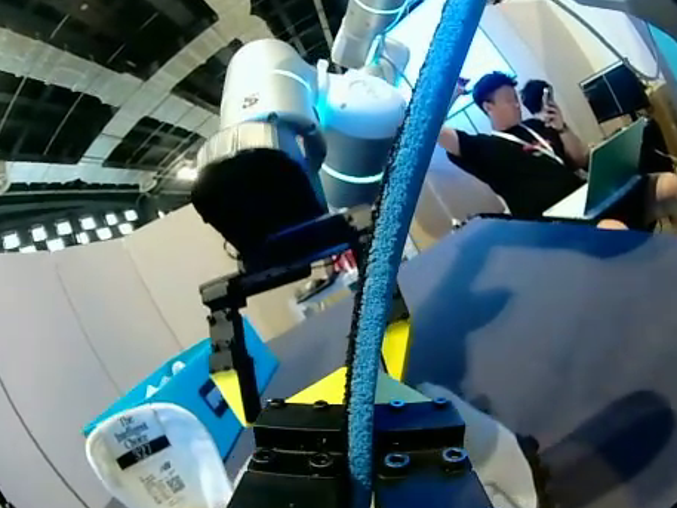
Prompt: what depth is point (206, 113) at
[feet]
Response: 16.9

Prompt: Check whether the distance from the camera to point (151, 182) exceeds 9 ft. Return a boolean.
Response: True

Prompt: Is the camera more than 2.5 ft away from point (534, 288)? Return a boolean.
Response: False

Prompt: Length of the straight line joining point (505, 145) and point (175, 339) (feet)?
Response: 8.5

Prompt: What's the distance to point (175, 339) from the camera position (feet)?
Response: 7.3

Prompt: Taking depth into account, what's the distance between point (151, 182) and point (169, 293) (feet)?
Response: 16.3

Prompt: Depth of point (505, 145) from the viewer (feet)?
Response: 3.9

